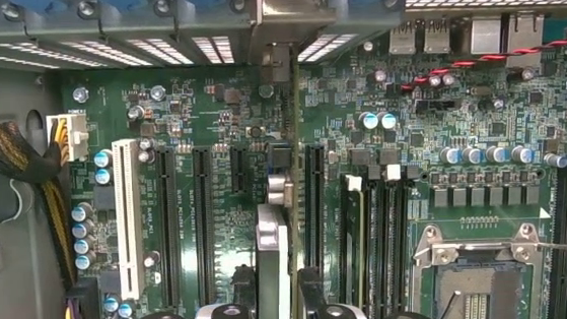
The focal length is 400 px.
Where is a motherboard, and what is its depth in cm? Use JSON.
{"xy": [426, 183], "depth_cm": 22.5}
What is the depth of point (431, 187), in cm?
22.5
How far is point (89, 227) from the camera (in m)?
0.221
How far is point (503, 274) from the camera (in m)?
0.230
